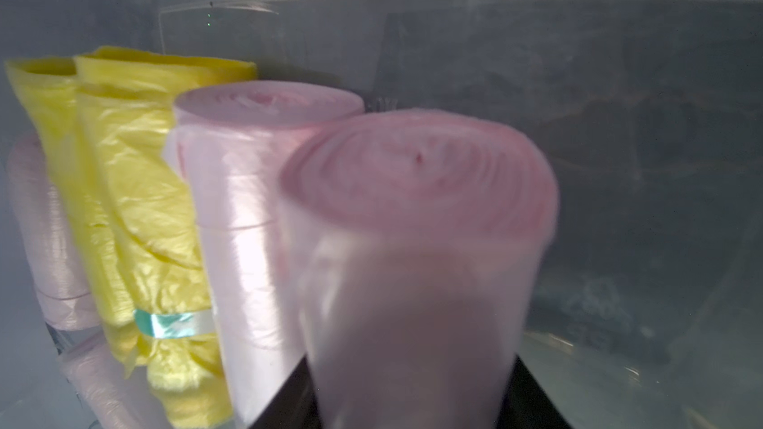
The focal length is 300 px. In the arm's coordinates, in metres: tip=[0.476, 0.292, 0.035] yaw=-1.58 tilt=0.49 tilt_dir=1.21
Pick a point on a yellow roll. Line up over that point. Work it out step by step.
Yellow roll: pixel (133, 83)
Spot straight below the gripper: (430, 309)
Error right in the image ~ -0.078 m
Error up in the image ~ 0.074 m
Image right, in the arm's axes = (cos(yaw), sin(yaw)) = (cos(-1.58), sin(-1.58)) = (-0.009, -1.000)
Image up, in the arm's axes = (-sin(yaw), cos(yaw)) = (1.000, -0.009)
Move = error right * image right + error up * image up = -0.078 * (-0.009, -1.000) + 0.074 * (1.000, -0.009) = (0.075, 0.077) m
Target = tip + move = (0.476, 0.292) + (0.075, 0.077) = (0.551, 0.369) m
Length of the move = sqrt(0.075**2 + 0.077**2) = 0.107 m
Lined up already (within 0.02 m)? 0.107 >= 0.02, so no
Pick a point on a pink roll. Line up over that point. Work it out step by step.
Pink roll: pixel (61, 283)
Spot straight below the gripper: (430, 309)
Error right in the image ~ -0.230 m
Error up in the image ~ -0.040 m (measured parallel to the ground, though from here the point appears above the landing spot)
Image right, in the arm's axes = (cos(yaw), sin(yaw)) = (cos(-1.58), sin(-1.58)) = (-0.009, -1.000)
Image up, in the arm's axes = (-sin(yaw), cos(yaw)) = (1.000, -0.009)
Move = error right * image right + error up * image up = -0.230 * (-0.009, -1.000) + (-0.040) * (1.000, -0.009) = (-0.038, 0.230) m
Target = tip + move = (0.476, 0.292) + (-0.038, 0.230) = (0.438, 0.522) m
Length of the move = sqrt((-0.038)**2 + 0.230**2) = 0.233 m
Lined up already (within 0.02 m)? 0.233 >= 0.02, so no
